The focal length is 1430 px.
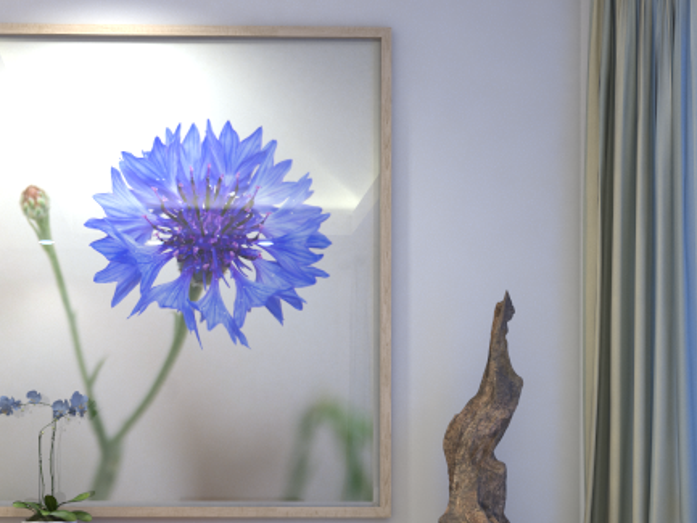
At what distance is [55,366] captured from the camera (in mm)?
4166

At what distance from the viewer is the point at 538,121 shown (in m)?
4.44

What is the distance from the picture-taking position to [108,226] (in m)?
4.24

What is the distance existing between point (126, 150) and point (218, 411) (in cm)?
82

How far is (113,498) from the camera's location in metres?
4.13

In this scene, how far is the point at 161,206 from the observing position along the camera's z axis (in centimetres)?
427

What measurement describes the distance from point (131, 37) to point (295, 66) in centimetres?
50

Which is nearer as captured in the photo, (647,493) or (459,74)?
(647,493)

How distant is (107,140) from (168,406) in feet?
2.66

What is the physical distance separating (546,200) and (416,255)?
1.40 ft

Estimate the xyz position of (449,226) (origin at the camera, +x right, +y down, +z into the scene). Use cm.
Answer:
(30, -10, 437)

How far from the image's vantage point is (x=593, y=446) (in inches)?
166

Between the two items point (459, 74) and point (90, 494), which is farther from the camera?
point (459, 74)

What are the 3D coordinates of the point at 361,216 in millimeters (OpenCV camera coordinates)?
(36, -131, 4330)

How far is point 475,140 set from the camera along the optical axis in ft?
14.5

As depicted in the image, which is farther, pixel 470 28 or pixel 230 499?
pixel 470 28

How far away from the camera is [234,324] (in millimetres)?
4244

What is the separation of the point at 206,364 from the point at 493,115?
3.75ft

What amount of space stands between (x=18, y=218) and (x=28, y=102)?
0.35 metres

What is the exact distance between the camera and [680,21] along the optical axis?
4217 millimetres

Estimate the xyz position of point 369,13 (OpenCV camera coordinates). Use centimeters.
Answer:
(6, -74, 443)
